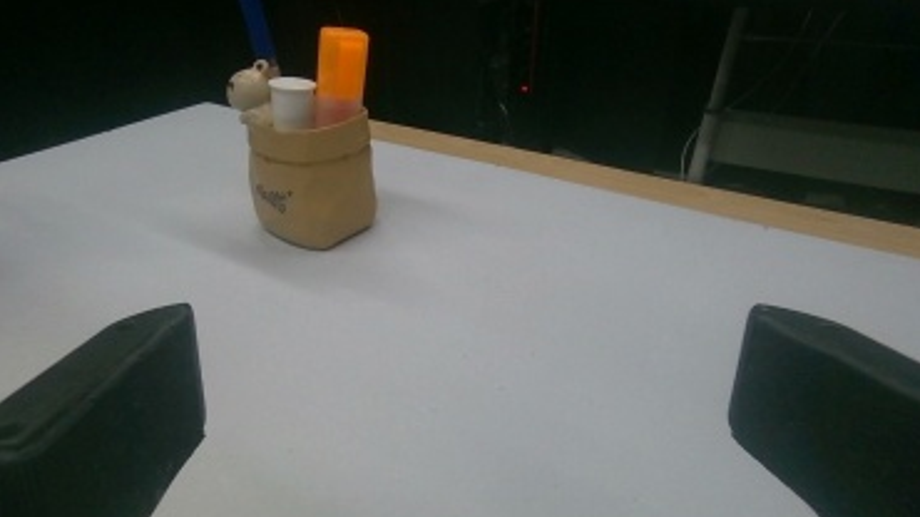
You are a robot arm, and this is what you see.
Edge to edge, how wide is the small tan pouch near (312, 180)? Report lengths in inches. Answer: 3.0 inches.
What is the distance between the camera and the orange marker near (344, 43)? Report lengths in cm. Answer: 29.4 centimetres.
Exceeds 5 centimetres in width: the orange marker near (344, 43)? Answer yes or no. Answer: No.
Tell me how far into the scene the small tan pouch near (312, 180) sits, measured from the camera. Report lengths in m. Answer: 0.317 metres.
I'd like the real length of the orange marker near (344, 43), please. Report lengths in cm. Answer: 4.9 centimetres.
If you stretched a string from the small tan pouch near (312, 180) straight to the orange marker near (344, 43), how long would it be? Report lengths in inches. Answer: 3.0 inches.
